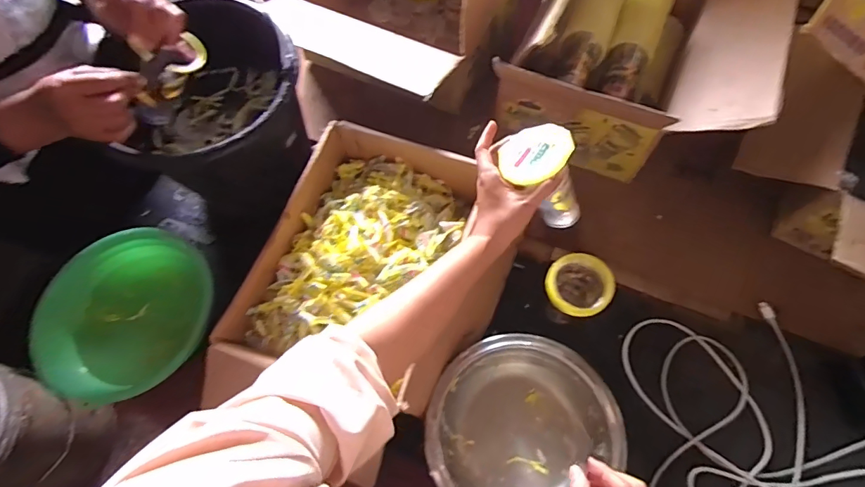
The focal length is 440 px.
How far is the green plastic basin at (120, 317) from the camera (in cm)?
61.8
